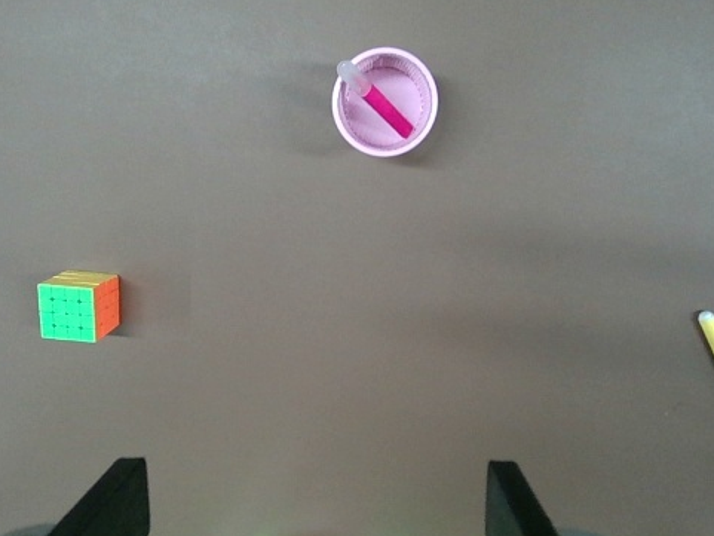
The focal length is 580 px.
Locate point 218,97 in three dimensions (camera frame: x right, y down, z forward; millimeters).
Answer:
(-141, -174, 588)

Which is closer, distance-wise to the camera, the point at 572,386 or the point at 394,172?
the point at 394,172

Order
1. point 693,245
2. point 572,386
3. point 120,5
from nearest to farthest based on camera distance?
point 120,5, point 693,245, point 572,386

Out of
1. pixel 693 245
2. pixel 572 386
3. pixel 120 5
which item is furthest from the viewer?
pixel 572 386

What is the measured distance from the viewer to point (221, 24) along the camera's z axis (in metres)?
0.571

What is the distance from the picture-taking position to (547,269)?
61.8 centimetres

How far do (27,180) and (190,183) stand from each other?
179 mm

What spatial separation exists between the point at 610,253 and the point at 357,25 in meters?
0.352

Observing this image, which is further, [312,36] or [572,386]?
[572,386]

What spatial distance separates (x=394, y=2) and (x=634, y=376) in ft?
1.563

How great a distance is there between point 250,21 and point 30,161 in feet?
0.912

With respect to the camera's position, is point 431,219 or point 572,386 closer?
point 431,219

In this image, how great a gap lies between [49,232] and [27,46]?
191mm

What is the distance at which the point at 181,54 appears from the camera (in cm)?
57.9

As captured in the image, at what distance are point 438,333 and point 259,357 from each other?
0.205m

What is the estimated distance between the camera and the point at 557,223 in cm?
60.6

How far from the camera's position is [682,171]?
0.588 m

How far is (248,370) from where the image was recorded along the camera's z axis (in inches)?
25.90

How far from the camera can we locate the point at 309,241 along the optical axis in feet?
2.033

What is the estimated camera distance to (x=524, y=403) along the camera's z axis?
65.5 centimetres

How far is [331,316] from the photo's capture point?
0.639 metres

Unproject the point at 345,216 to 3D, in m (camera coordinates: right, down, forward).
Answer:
(-0.013, -0.055, 0.612)

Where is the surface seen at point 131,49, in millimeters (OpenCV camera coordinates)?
(-228, -220, 579)
